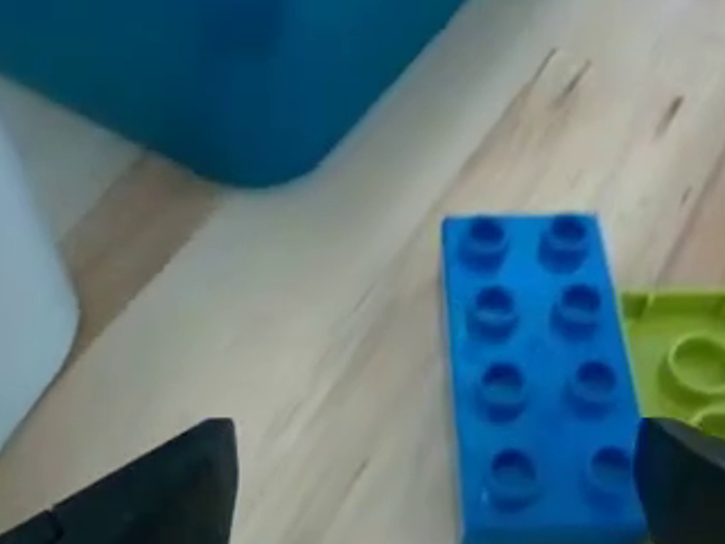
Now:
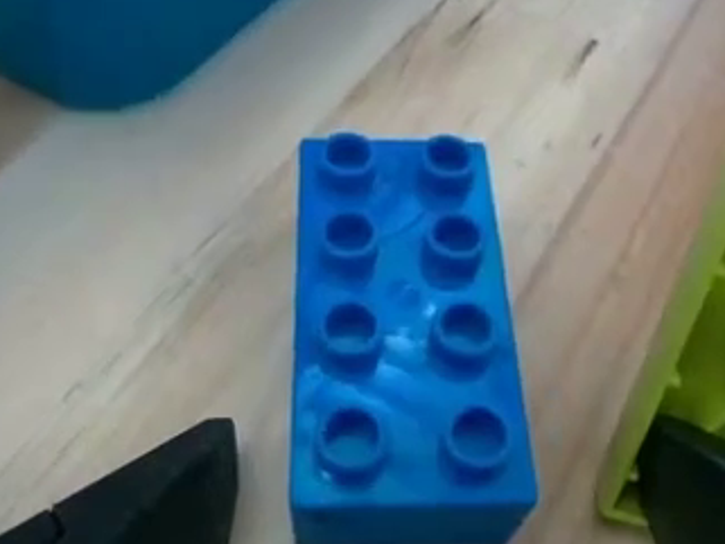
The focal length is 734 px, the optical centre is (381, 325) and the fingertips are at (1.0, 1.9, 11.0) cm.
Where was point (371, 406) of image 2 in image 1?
[525, 447]
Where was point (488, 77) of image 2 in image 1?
[589, 138]
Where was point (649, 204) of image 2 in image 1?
out of view
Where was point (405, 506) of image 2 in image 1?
[556, 526]
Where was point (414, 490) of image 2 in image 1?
[563, 513]
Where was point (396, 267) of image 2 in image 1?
[533, 330]
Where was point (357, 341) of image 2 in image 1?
[510, 395]
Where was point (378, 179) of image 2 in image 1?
[512, 253]
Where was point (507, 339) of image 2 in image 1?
[628, 389]
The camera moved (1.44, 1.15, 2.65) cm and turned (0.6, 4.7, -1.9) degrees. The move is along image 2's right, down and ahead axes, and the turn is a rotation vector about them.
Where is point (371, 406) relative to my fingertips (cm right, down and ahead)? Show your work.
Same point in image 1: (525, 447)
Lens distortion: small
Corrected for the turn = (525, 447) rotated by (-0.6, -4.7, 1.9) degrees = (459, 457)
Shift in x = 459 - 371 = 88 px
Pixels from centre = 459 - 381 = 78 px
Depth = (focal length * move right - pixels from centre * move ahead) / shift = (734 * 1.44 - 78 * 2.65) / 88 = (1056.96 - 206.7) / 88 = 850.26 / 88 = 9.7 cm
Right of the camera = (x - centre x) * depth / focal length = (371 - 381) * 9.7 / 734 = -0.1 cm
Down from the camera = (y - centre y) * depth / focal length = (406 - 325) * 9.7 / 734 = 1.1 cm
Offset = (right, down, depth) - fingertips = (-0.1, 1.1, 9.7) - (1.0, 1.9, 11.0) = (-1.1, -0.8, -1.3) cm
Between the fingers? maybe
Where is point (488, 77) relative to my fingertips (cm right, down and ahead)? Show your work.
Same point in image 1: (589, 138)
Lens distortion: small
Corrected for the turn = (589, 138) rotated by (-0.6, -4.7, 1.9) degrees = (531, 156)
Shift in y = 156 - 77 = 79 px
Pixels from centre = 156 - 325 = -169 px
Depth = (focal length * move down - pixels from centre * move ahead) / shift = (734 * 1.15 - (-169) * 2.65) / 79 = (844.1 - (-447.85)) / 79 = 1291.95 / 79 = 16.4 cm
Right of the camera = (x - centre x) * depth / focal length = (488 - 381) * 16.4 / 734 = 2.4 cm
Down from the camera = (y - centre y) * depth / focal length = (77 - 325) * 16.4 / 734 = -5.5 cm
Offset = (right, down, depth) - fingertips = (2.4, -5.5, 16.4) - (1.0, 1.9, 11.0) = (1.4, -7.4, 5.4) cm
Between the fingers? no
